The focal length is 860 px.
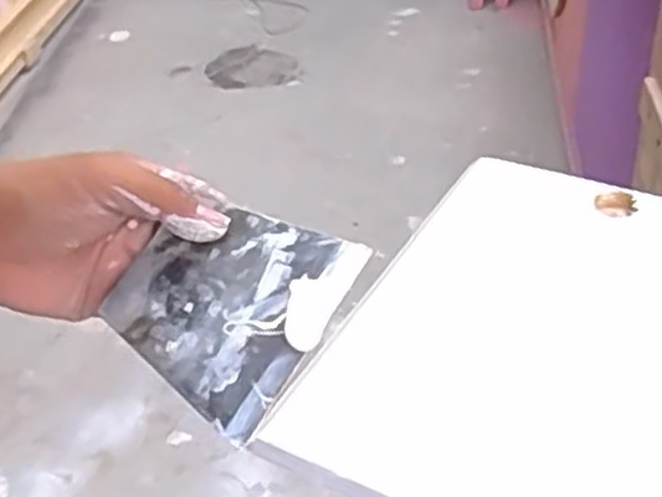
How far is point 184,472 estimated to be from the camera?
1.753m

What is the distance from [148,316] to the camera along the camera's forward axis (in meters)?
0.412

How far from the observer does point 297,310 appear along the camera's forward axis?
0.405 m

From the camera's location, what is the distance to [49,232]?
396mm

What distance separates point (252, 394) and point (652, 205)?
13.78 inches

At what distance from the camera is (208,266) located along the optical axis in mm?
420

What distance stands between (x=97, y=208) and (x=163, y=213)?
31mm

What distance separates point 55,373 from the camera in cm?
202.9

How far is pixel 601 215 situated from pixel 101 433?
1.505 m

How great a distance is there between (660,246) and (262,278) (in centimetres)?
32.7

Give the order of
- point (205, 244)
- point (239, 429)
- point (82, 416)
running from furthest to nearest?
point (82, 416)
point (205, 244)
point (239, 429)

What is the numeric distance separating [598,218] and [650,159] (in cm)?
20.3

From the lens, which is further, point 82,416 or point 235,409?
point 82,416

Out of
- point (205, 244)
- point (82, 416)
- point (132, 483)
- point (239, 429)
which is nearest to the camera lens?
point (239, 429)

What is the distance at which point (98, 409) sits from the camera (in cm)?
193.7

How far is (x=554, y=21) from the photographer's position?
2.668 metres

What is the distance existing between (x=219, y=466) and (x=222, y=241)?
1400 mm

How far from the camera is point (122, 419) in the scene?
1910mm

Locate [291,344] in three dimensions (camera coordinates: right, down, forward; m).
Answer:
(-0.018, 0.044, 0.398)

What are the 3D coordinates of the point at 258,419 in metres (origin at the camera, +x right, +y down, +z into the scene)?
(-0.032, 0.076, 0.385)

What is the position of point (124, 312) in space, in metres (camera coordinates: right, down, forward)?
(-0.099, 0.031, 0.415)

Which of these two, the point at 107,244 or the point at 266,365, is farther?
the point at 107,244

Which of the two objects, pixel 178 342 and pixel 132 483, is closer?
pixel 178 342
